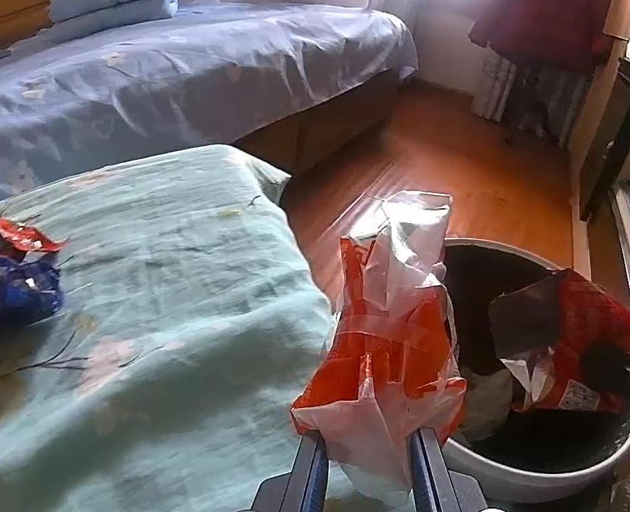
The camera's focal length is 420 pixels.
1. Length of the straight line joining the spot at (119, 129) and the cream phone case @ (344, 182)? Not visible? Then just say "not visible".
not visible
2. Give a pixel on any bedspread, and its distance along the optical axis in centimeters. Not visible? Then just say "not visible".
(145, 360), 17.9 cm
